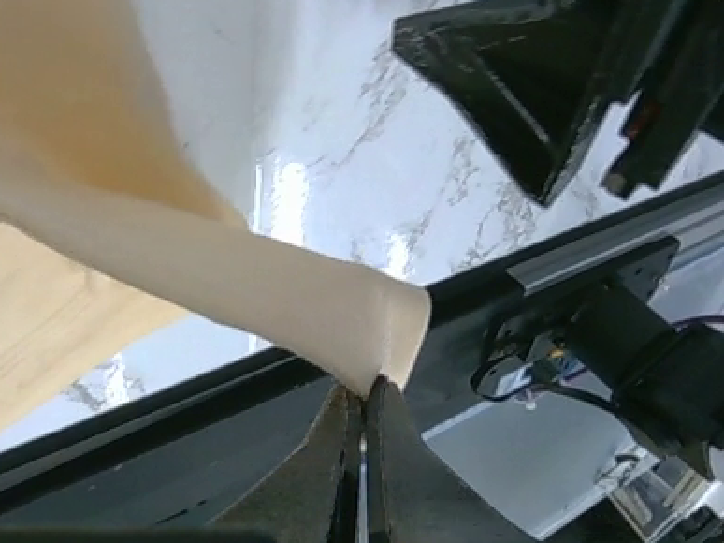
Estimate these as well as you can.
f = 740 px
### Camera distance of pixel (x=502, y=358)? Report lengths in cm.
It's about 50.8 cm away.

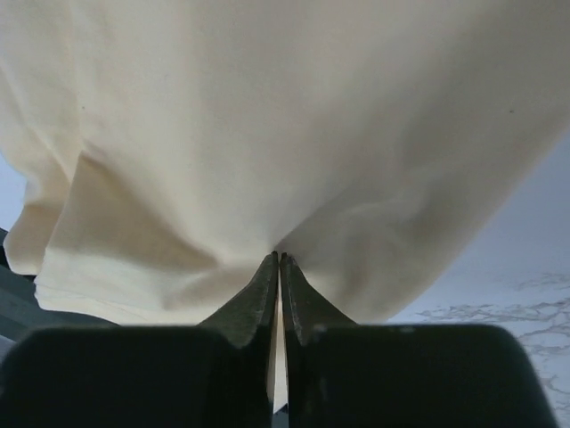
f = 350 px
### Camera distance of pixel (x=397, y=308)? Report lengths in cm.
It's about 15.2 cm away.

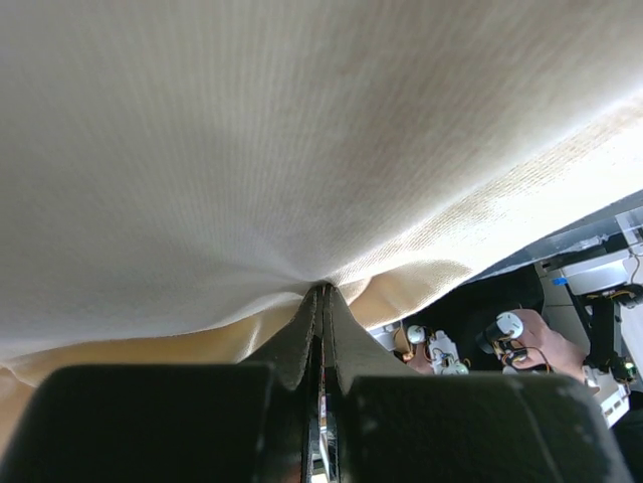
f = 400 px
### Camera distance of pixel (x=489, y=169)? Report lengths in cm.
It's about 8.7 cm away.

